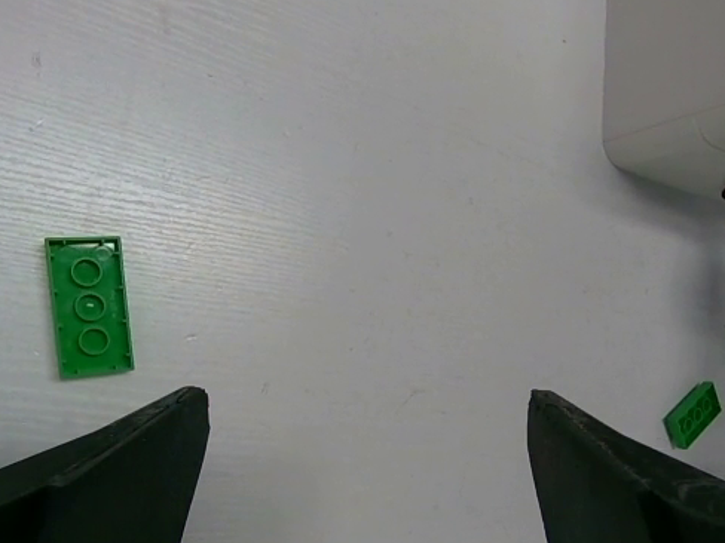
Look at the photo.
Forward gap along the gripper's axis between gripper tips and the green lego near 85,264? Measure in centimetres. Approximately 11.5 cm
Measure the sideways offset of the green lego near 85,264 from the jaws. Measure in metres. 0.136 m left
